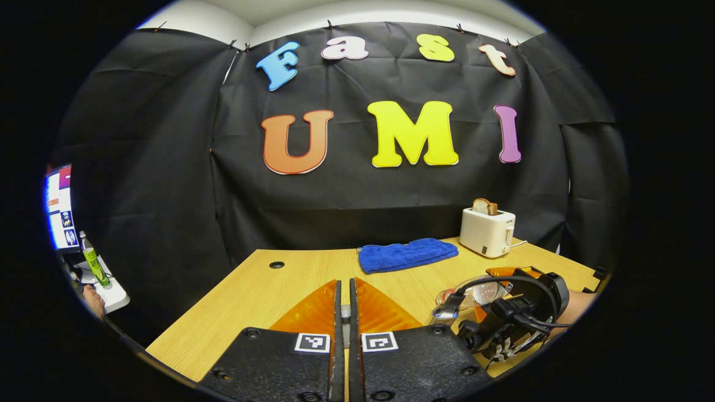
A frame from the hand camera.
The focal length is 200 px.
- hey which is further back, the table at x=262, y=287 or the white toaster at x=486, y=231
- The white toaster
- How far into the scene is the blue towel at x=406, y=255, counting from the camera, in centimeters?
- 60 cm
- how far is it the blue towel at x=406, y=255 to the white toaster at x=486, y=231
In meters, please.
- 0.29 m
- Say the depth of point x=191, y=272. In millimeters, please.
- 522 mm
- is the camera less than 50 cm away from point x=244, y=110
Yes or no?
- No
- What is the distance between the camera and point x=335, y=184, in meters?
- 0.70 m
